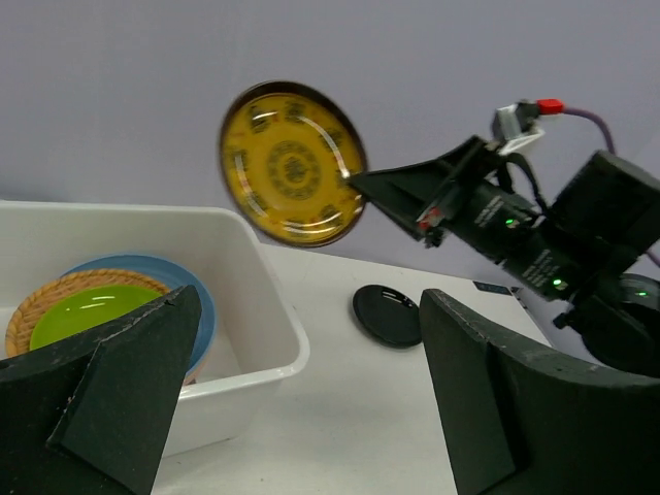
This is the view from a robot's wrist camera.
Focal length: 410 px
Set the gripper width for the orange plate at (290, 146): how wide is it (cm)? Roughly 12.3 cm.
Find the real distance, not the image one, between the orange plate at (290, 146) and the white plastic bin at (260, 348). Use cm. Somewhere around 24.7 cm.
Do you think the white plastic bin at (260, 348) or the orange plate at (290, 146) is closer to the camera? I'd say the orange plate.
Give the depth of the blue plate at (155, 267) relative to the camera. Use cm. Its depth is about 51.9 cm.
